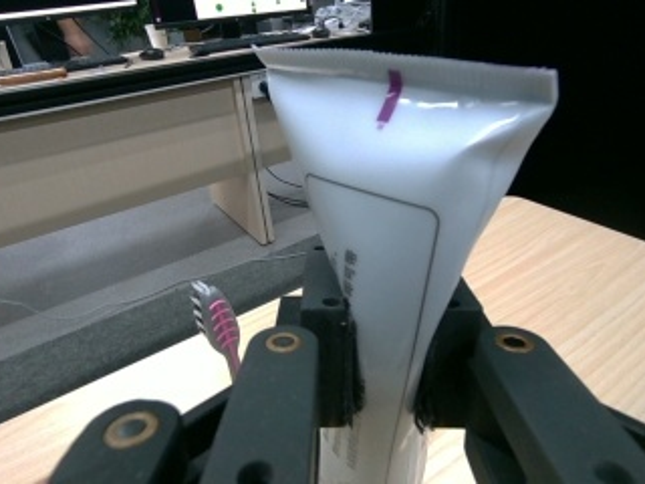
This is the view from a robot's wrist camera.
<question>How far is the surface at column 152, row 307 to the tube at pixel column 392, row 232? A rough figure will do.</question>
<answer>Roughly 1625 mm</answer>
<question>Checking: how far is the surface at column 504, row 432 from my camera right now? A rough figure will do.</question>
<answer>Roughly 59 mm</answer>
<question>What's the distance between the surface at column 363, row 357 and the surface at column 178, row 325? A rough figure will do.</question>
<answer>Roughly 1490 mm</answer>
